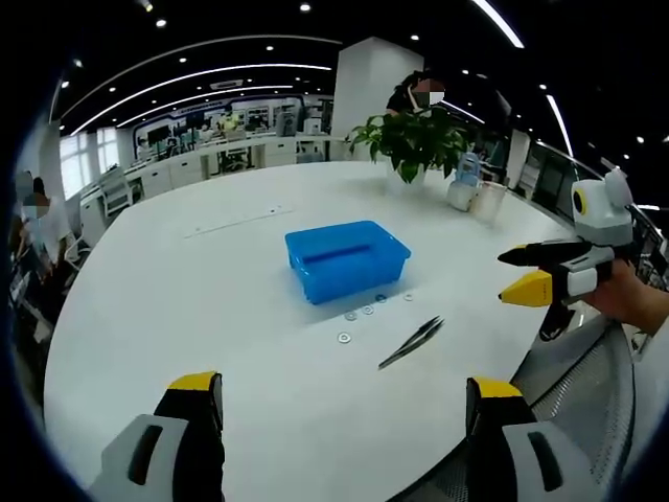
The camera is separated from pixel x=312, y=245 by 37.1 centimeters.
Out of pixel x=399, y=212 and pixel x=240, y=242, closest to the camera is pixel x=240, y=242.
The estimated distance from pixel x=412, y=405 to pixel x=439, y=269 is 27.1 centimeters.
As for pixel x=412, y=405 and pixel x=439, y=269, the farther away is pixel x=439, y=269.
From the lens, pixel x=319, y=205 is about 58.9 centimeters away.
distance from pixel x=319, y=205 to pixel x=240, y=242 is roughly 25.3 centimeters
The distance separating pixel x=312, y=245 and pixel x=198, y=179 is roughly 235.1 centimeters.
